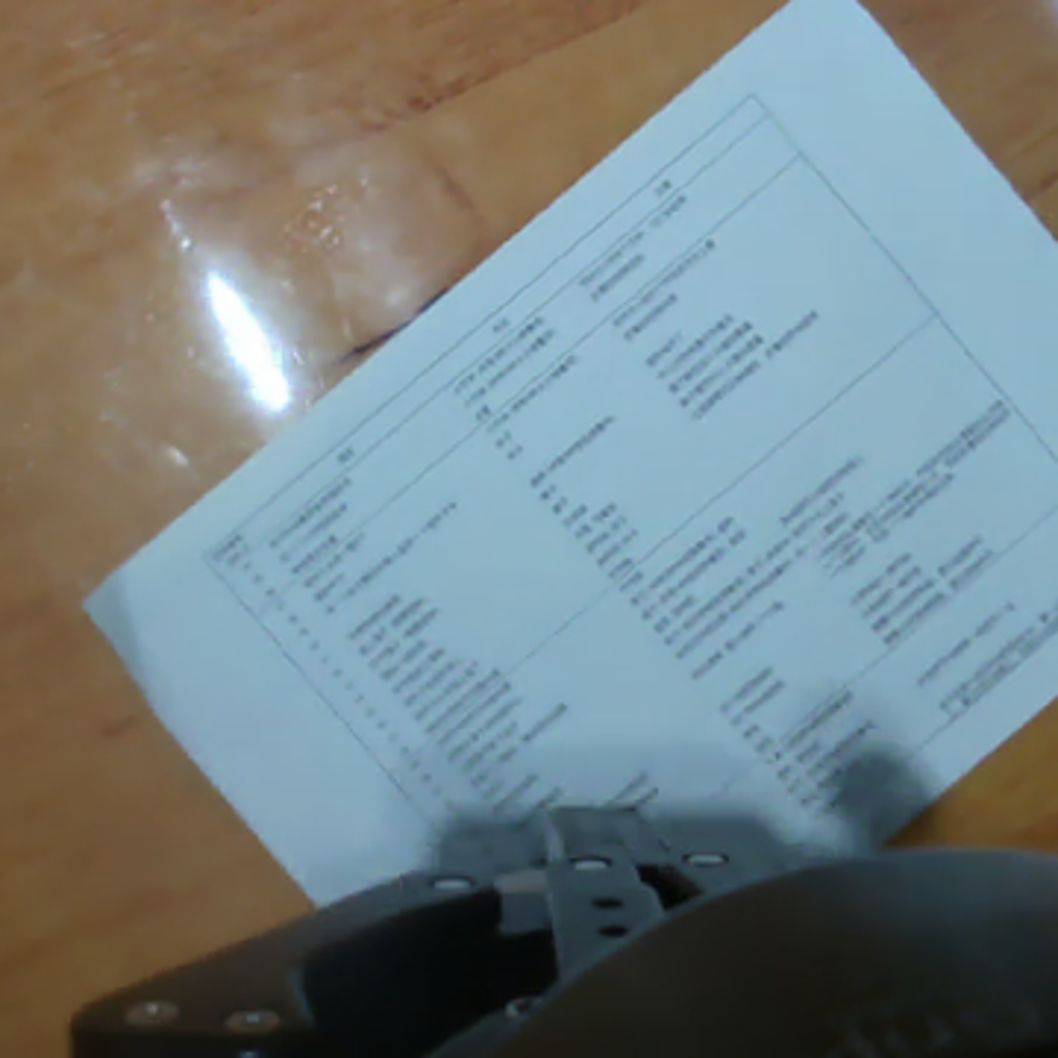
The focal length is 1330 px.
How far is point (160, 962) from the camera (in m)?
0.398
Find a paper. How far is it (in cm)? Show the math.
Position in the image: (774, 474)
Edges: (298, 878), (1050, 242)
Size in the image = √((1050 − 298)² + (878 − 242)²) = 985 px
True size ≈ 29.7 cm
Depth = focal length × true size ÷ size in the image = 1330 × 29.7 ÷ 985 = 40.1 cm
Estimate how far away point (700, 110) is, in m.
0.402
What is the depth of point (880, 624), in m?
0.403
